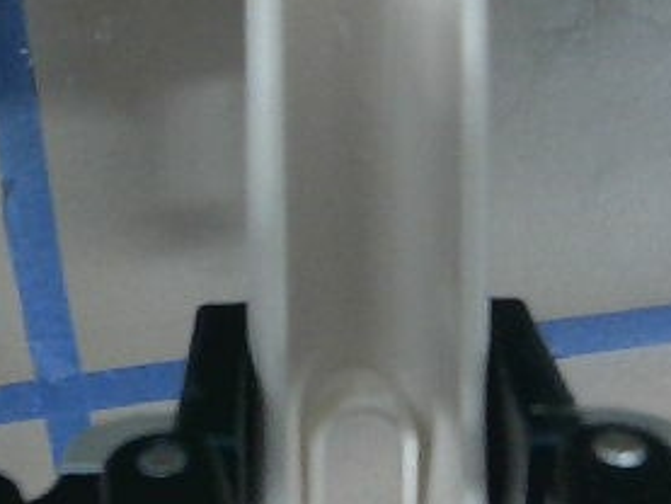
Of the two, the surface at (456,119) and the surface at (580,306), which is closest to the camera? the surface at (456,119)
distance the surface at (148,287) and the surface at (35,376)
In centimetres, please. approximately 3.1 cm
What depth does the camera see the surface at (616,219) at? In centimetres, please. approximately 25.2 cm
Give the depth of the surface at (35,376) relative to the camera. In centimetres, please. approximately 24.1 cm
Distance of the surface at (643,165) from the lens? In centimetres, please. approximately 24.9 cm
